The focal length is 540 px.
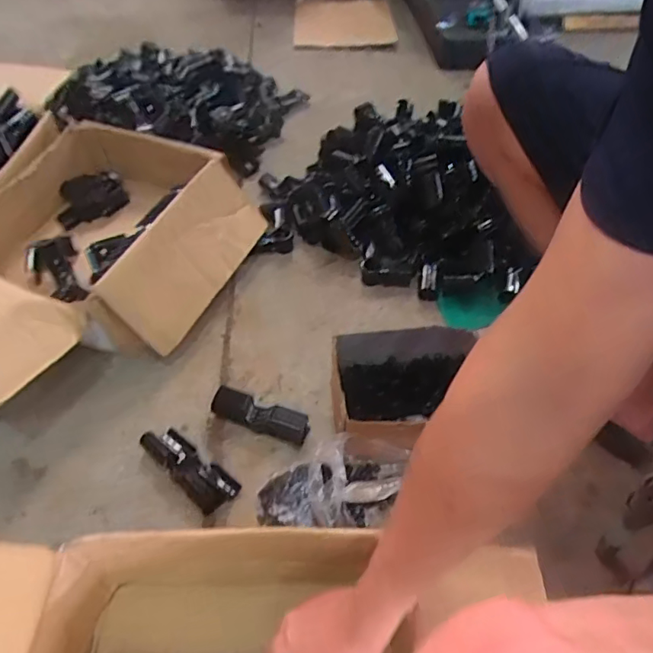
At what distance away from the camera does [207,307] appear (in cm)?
82.5

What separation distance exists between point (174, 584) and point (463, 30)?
4.527 ft

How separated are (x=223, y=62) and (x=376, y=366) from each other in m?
0.925

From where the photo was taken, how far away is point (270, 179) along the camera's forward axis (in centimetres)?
104.5

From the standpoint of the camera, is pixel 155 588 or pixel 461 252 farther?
pixel 461 252

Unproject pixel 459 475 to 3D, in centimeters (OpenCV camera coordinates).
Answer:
(8.4, 9.4, 32.9)

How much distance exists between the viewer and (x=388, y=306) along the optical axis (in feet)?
2.820

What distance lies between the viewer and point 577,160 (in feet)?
1.838

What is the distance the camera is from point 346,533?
1.638 feet

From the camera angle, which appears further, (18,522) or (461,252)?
(461,252)

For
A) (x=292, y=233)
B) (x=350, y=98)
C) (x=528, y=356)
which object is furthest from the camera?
(x=350, y=98)

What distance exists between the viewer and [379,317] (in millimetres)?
848

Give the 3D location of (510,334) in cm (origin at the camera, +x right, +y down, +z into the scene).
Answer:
(10.9, 0.5, 31.3)

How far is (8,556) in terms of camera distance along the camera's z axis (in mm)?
491

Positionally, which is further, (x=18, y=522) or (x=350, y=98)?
(x=350, y=98)

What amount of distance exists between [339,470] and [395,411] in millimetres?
153

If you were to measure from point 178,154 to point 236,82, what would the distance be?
1.226ft

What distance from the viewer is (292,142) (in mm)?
1211

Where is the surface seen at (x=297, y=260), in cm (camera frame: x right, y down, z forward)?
(-4.8, -11.0, 92.4)

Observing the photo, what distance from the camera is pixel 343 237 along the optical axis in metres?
0.908

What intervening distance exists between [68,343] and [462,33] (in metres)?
1.200

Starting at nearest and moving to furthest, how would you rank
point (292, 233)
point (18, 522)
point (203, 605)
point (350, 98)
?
point (203, 605) → point (18, 522) → point (292, 233) → point (350, 98)

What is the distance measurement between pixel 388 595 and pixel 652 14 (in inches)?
15.20
